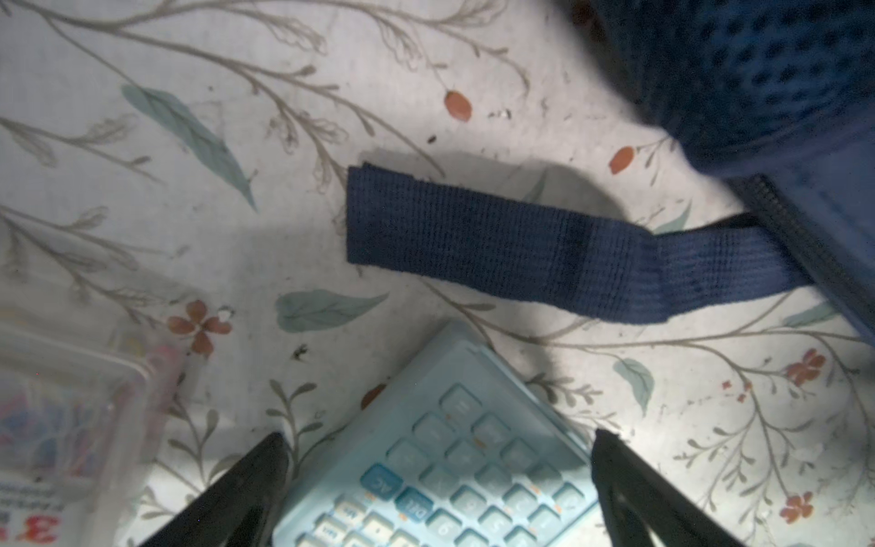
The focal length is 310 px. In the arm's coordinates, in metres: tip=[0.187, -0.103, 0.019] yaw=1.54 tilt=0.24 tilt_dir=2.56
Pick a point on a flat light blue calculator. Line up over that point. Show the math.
Flat light blue calculator: pixel (473, 425)
Where the gripper would land: (434, 450)
Gap right in the image ≈ 0.012 m
Gap up in the image ≈ 0.009 m
Image right, in the arm's axes = (cos(yaw), sin(yaw)) = (cos(1.54), sin(1.54)) = (0.031, 1.000)
Image up, in the arm's axes = (-sin(yaw), cos(yaw)) = (-1.000, 0.031)
Move = gap right × image right + gap up × image up = 0.012 × (0.031, 1.000) + 0.009 × (-1.000, 0.031) = (-0.009, 0.012) m
Goal = tip + move = (0.187, -0.103) + (-0.009, 0.012) = (0.178, -0.091) m
Length of the move = √((-0.009)² + 0.012²) = 0.015 m
Lined up before the move (within 0.02 m)? 0.015 < 0.02, so yes
